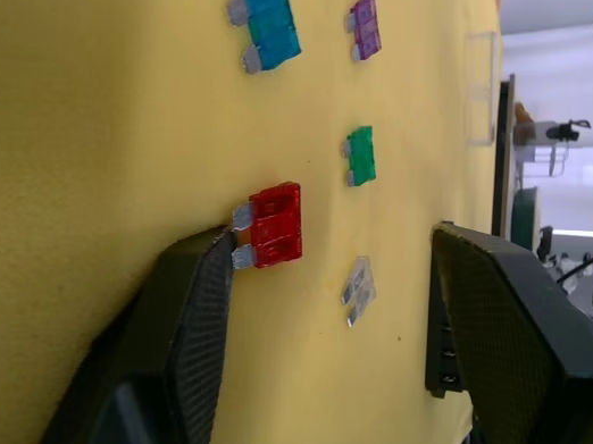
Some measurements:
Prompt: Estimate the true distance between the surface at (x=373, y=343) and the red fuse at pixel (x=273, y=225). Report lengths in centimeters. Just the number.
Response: 8.8

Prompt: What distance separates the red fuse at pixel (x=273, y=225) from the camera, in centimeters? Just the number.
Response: 10.3

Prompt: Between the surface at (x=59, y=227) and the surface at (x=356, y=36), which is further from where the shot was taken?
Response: surface at (x=356, y=36)

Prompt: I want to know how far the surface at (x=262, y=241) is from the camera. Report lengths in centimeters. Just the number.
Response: 10.2

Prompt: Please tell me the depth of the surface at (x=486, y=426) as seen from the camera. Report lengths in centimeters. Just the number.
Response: 7.4

